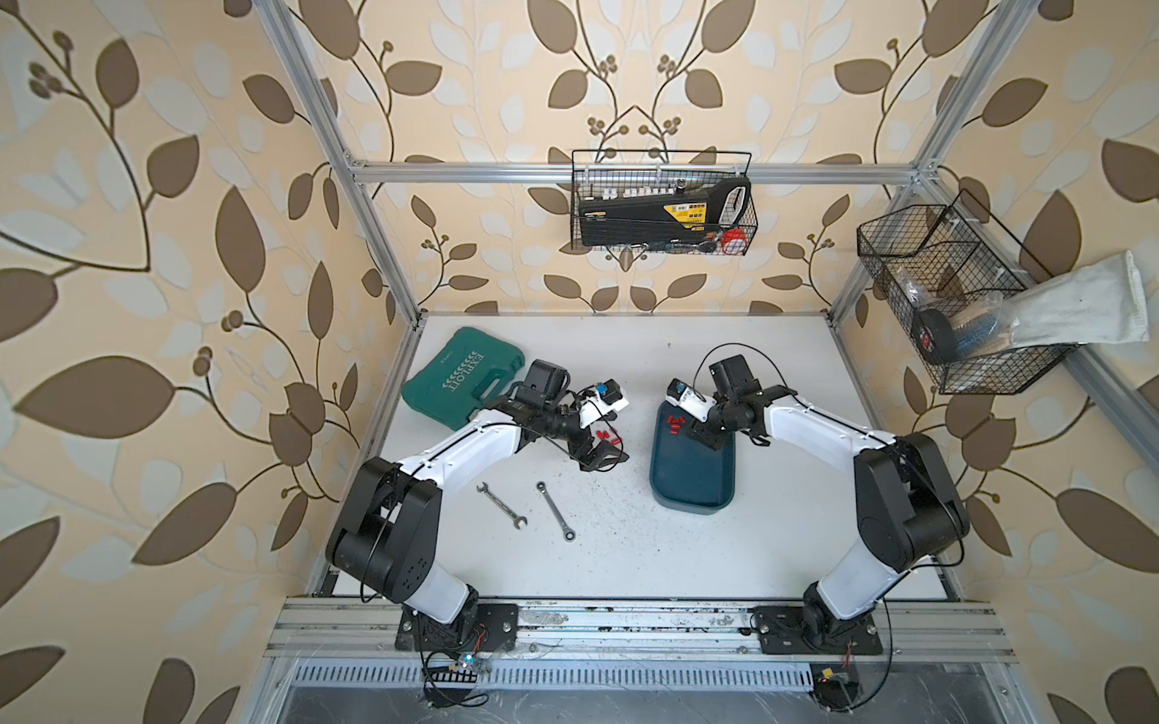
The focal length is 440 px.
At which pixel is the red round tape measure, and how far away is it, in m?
(733, 240), 0.877 m
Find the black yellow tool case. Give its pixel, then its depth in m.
(689, 215), 0.849 m
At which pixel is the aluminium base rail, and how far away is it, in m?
(548, 635), 0.755 m
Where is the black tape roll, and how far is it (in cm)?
(934, 336), 67.9 cm
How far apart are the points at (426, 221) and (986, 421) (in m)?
1.21
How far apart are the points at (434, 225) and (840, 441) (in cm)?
94.9
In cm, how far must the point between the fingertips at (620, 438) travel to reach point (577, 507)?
18.2
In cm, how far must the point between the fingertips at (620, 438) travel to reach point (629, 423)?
19.4
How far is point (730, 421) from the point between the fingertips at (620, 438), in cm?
20.0
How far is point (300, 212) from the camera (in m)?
0.82
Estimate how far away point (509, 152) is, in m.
0.92
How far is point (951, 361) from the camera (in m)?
0.65
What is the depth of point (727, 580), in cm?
81.5
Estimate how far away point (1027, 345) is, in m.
0.60
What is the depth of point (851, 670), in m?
0.72
